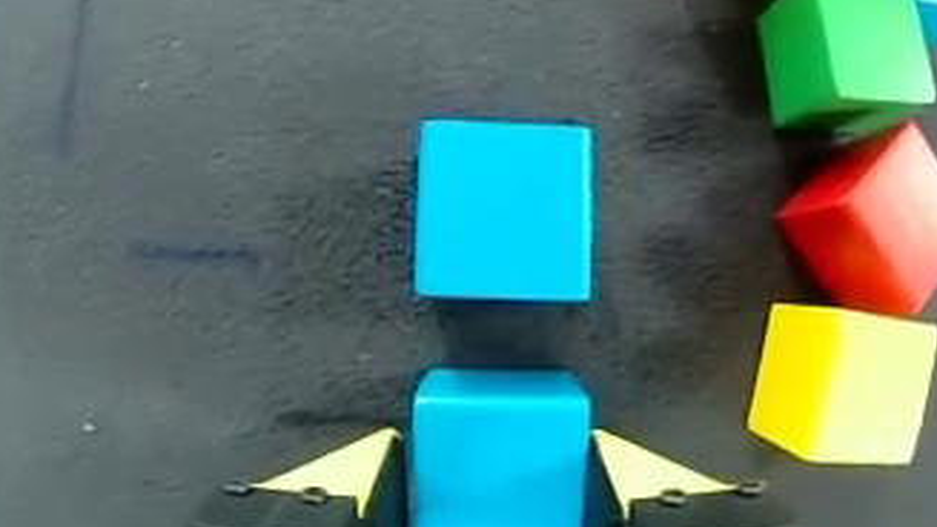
Ranked by vertical place in the image, with rank 1 nearest the top edge, which of the red cube at (881, 227) or the yellow cube at (843, 376) has the higher-numbered rank? The yellow cube
To nest the blue cube at (505, 184) onto the yellow cube at (843, 376), which horizontal direction must the blue cube at (505, 184) move as the camera sees it: right or left? Right
If a cloth were dragged sideways across the view toward the right, which would be the final one it met, the blue cube at (505, 184) or the red cube at (881, 227)? The red cube
After spinning the image half a turn, is the yellow cube at (843, 376) on the right-hand side? No
If I poke the red cube at (881, 227) on its left side, will it slide toward the centre of the photo? No
